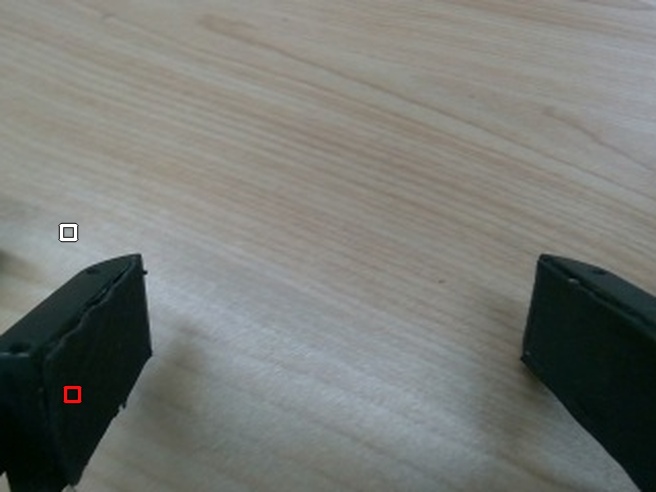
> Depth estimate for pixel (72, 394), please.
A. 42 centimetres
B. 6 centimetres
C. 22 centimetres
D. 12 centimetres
B
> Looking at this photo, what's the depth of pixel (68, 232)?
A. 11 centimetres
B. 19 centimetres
A
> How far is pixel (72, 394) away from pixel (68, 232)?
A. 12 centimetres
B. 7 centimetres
B
